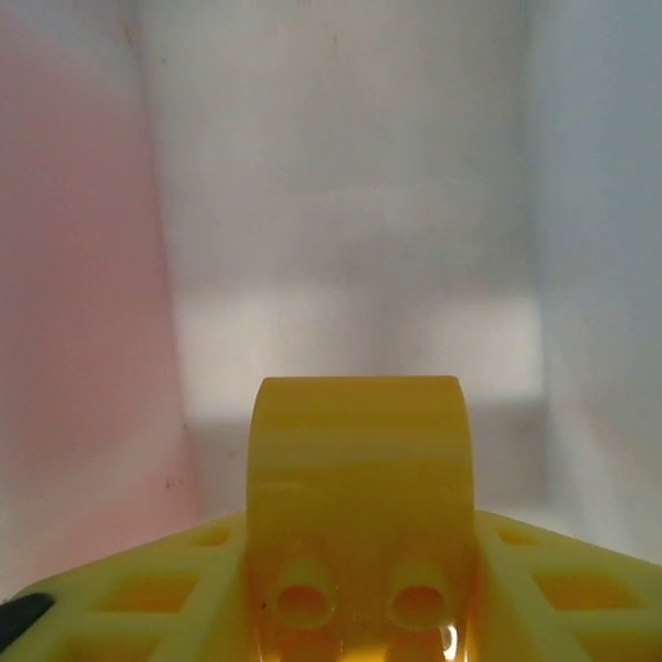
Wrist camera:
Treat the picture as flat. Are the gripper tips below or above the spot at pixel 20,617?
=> In the picture, the gripper tips are above the spot at pixel 20,617.
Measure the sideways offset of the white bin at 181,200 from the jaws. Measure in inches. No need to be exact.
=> Something like 2 in left.
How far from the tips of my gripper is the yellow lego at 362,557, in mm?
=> That's about 19 mm.
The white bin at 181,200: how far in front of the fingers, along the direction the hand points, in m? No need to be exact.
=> About 0.08 m.
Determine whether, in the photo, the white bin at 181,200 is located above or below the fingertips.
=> The white bin at 181,200 appears above the fingertips in the photo.
